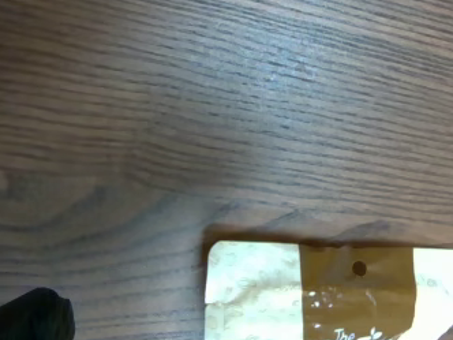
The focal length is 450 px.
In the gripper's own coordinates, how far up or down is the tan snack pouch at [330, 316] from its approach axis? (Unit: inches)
3.3 in down
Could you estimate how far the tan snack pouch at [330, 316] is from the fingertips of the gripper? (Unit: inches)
4.7 in
